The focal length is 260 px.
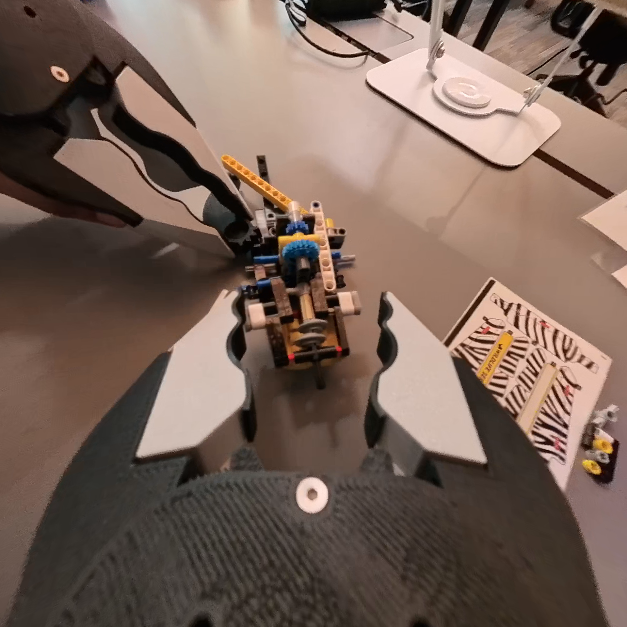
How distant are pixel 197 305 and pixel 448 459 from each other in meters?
0.176

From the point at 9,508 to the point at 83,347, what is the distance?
0.277 feet

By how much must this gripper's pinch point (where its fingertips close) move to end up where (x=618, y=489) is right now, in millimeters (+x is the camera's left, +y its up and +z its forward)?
(-191, -124, 12)

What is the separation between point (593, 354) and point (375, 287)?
17.5cm

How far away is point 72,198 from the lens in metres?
0.123

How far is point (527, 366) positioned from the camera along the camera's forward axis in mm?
195

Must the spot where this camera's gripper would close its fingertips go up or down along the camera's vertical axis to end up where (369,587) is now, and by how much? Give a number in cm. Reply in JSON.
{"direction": "down", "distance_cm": 5.6}

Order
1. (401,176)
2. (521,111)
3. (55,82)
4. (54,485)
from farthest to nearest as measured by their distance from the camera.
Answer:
1. (521,111)
2. (401,176)
3. (54,485)
4. (55,82)

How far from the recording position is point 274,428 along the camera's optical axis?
0.526ft

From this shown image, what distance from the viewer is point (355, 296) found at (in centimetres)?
15.9

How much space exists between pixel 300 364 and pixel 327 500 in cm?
10.6

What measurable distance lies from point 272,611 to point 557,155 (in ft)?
1.542

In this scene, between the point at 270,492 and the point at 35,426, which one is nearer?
the point at 270,492

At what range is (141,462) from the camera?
0.194 feet

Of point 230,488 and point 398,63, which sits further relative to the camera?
point 398,63

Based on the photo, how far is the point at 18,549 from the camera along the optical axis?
0.415 feet

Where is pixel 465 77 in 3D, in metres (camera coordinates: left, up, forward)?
(-0.212, 0.328, 0.366)

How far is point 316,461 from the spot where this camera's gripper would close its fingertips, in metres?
0.102

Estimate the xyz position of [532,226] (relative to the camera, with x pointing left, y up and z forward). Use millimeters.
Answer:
(-216, 86, 259)

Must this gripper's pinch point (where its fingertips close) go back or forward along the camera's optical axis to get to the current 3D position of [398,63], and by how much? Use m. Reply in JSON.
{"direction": "forward", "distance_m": 0.212}

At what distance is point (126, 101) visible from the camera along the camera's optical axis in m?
0.140

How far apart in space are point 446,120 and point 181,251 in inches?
13.31

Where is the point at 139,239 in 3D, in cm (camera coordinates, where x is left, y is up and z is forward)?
(13.6, 5.8, 20.7)

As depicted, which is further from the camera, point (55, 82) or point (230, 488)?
point (55, 82)

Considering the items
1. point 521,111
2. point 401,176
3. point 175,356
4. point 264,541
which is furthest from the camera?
point 521,111

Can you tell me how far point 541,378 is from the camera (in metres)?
0.192

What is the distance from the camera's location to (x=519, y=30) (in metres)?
2.303
